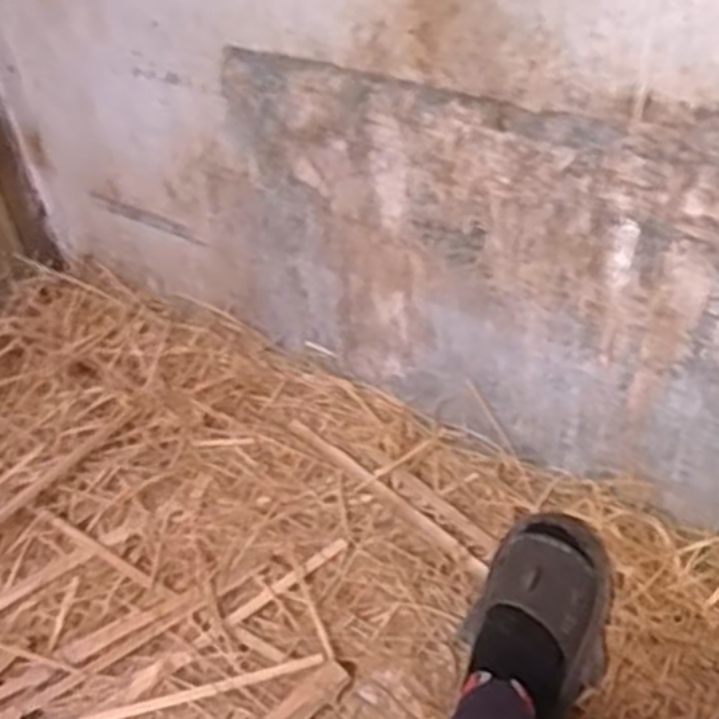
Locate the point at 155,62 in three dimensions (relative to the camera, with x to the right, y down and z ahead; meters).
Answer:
(-0.212, -0.310, 1.026)

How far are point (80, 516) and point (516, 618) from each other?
1.859ft

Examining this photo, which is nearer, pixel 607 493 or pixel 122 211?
pixel 607 493

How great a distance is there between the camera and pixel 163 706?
1.06m

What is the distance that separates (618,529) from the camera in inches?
42.87

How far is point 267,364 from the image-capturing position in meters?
1.22

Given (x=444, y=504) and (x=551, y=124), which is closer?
(x=551, y=124)

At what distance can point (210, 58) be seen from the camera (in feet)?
3.21

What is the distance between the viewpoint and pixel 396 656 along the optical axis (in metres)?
1.08

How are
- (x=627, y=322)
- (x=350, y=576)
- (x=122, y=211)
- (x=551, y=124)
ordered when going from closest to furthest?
1. (x=551, y=124)
2. (x=627, y=322)
3. (x=350, y=576)
4. (x=122, y=211)

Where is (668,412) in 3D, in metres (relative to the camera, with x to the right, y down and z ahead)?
(0.306, 0.052, 0.955)

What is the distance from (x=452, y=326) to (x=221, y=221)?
30.3 cm

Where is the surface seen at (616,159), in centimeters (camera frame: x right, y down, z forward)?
(21.3, -16.5, 80.3)

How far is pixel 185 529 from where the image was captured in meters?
1.20

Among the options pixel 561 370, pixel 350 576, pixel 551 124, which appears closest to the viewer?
pixel 551 124

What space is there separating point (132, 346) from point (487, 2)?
2.133ft

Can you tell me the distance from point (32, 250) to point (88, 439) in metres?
0.29

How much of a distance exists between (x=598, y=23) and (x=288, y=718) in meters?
0.74

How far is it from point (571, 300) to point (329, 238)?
283 millimetres

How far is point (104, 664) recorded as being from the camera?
1.09 metres

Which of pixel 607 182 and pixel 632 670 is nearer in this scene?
pixel 607 182

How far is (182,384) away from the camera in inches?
48.34

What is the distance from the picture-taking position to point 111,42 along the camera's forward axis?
1.04m
